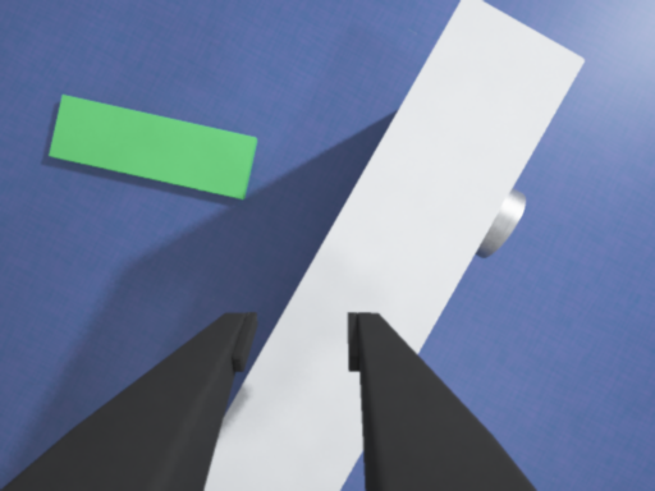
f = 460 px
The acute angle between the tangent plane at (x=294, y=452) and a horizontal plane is 0 deg.
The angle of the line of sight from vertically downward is 0 deg.
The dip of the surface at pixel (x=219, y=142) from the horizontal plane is 0 deg.
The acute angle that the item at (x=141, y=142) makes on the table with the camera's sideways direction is 13 deg.
